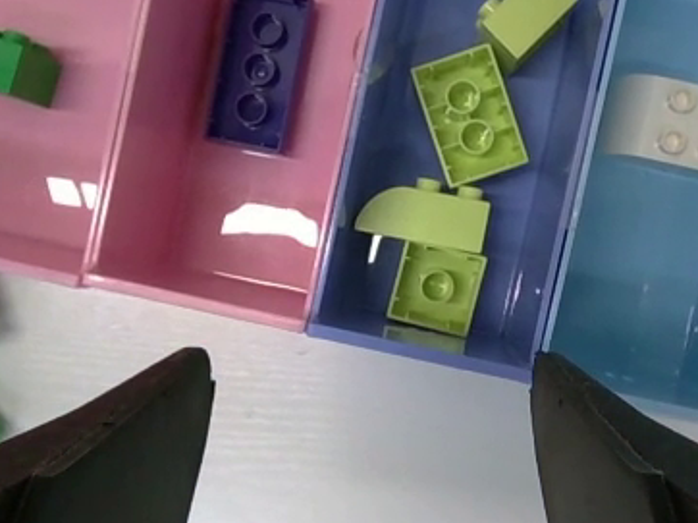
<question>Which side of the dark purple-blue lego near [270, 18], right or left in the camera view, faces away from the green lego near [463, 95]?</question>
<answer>Left</answer>
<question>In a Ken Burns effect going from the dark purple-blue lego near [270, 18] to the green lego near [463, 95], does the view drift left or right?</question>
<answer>Right</answer>
